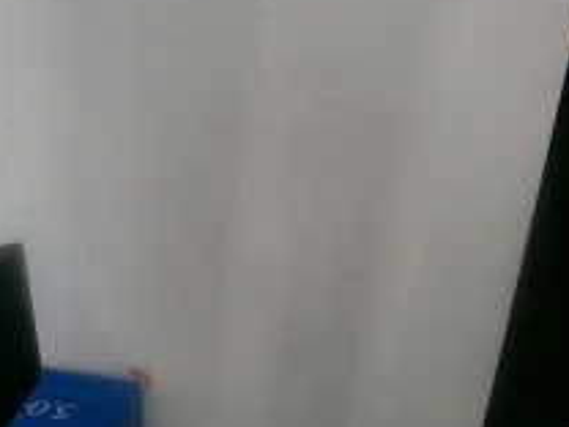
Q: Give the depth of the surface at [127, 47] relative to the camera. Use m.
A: 0.214 metres
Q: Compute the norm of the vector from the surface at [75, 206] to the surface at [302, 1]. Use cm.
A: 11.5 centimetres
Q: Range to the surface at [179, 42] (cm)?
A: 21.2 centimetres
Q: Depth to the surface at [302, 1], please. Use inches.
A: 8.1 inches
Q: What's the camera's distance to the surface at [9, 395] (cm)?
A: 8.7 centimetres
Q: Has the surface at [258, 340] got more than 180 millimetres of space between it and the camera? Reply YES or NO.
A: YES
